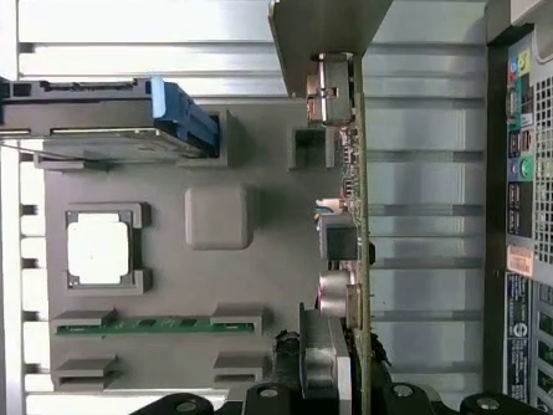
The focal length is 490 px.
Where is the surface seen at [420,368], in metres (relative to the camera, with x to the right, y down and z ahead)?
(0.108, 0.120, 0.358)

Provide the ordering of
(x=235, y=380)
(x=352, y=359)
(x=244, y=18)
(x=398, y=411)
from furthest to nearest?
(x=244, y=18) → (x=235, y=380) → (x=352, y=359) → (x=398, y=411)

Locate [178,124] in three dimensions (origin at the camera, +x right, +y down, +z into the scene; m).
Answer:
(-0.045, -0.038, 0.227)

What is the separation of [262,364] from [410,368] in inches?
4.36

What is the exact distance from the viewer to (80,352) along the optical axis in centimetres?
36.5

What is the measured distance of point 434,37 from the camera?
35.2 centimetres

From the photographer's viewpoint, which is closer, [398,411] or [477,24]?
[398,411]

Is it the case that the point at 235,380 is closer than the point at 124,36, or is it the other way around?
the point at 235,380

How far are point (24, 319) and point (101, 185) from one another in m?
0.120

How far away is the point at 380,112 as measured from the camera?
356 mm

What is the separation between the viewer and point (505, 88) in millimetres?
332

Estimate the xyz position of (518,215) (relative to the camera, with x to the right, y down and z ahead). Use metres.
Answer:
(0.162, 0.005, 0.317)

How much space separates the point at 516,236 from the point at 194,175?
0.228 m

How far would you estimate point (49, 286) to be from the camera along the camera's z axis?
36.5 cm

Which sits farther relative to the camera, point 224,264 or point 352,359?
point 224,264

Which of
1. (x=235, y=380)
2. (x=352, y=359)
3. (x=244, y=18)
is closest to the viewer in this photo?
(x=352, y=359)

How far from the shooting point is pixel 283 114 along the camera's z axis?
1.169ft

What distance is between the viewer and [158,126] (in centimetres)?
21.2

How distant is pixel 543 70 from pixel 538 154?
0.168 feet

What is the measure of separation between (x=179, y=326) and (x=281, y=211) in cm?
10.7

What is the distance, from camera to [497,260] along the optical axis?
33.8cm

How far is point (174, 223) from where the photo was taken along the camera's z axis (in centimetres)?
36.0

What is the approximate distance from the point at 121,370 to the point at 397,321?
0.677ft
